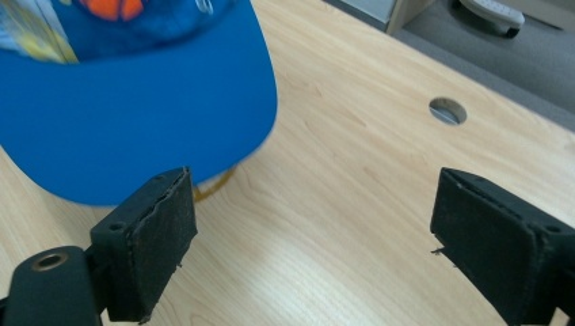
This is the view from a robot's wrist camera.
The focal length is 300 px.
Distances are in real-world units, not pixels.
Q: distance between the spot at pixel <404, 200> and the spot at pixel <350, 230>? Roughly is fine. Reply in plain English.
3 in
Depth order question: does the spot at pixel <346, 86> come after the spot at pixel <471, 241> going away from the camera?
Yes.
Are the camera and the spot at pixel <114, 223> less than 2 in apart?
No.
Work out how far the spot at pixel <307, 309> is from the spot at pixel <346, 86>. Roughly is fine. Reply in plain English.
That's roughly 11 in.
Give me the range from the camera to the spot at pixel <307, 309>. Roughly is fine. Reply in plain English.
10 in.
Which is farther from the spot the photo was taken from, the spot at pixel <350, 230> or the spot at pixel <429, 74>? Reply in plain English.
That would be the spot at pixel <429, 74>.
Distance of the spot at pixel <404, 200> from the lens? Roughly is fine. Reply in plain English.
It's about 12 in away.
